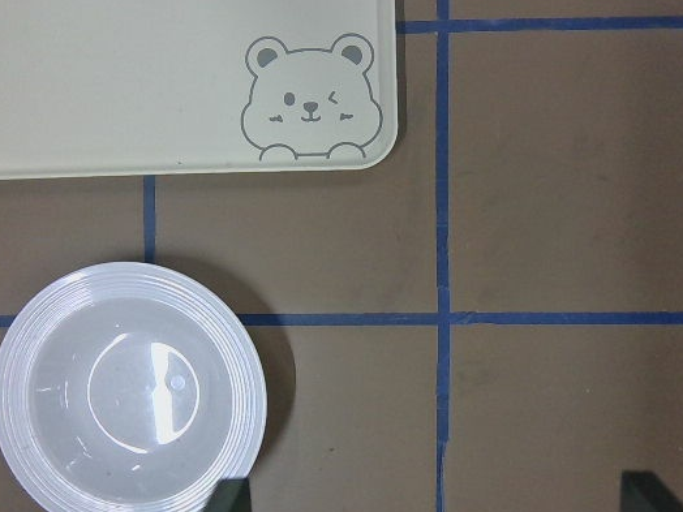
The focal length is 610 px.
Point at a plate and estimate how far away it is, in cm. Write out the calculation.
Position in the image: (20, 387)
Edges: (25, 490), (227, 306)
Span in pixels = sqrt((227 - 25)^2 + (490 - 306)^2) = 273 px
Physical span: about 22.2 cm
Distance = focal length * physical span / span in pixels = 610 * 22.2 / 273 = 49.6 cm
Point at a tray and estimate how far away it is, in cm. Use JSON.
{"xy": [124, 74], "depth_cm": 50.1}
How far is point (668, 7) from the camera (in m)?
0.49
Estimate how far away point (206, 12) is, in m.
0.50
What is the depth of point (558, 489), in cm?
49.9
